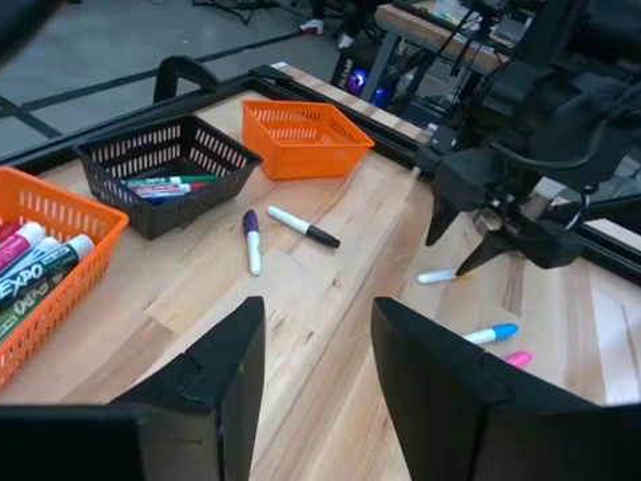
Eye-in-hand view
distance from camera to the spot at x=19, y=238 (centimeters) ... 31.4
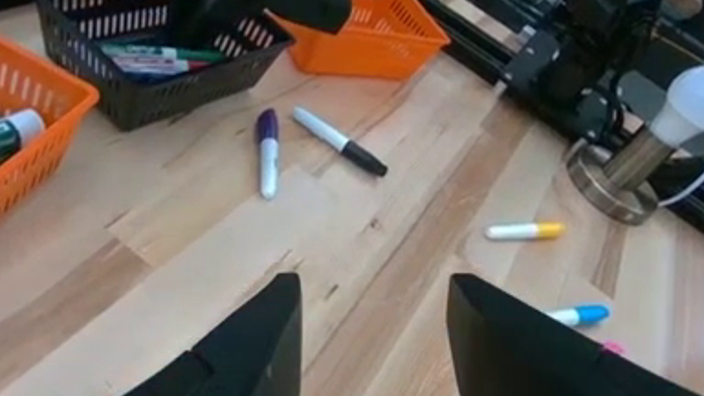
distance from camera to the spot at x=299, y=101 (centimeters) ... 49.9
